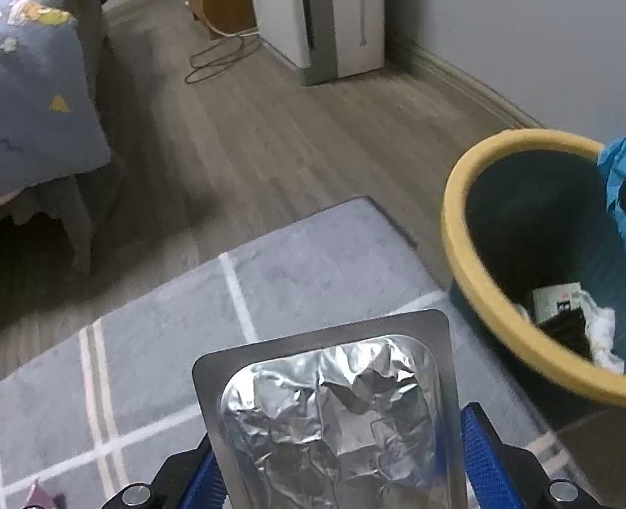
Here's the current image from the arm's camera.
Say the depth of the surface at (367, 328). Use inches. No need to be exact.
approximately 4 inches

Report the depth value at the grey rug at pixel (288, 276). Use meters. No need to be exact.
approximately 0.28 meters

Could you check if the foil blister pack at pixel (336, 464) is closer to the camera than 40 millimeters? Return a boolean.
false

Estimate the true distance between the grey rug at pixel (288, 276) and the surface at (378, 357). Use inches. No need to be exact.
approximately 7 inches

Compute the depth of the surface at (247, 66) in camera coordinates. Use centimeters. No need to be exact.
approximately 110 centimeters

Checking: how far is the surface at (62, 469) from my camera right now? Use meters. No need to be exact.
approximately 0.21 meters

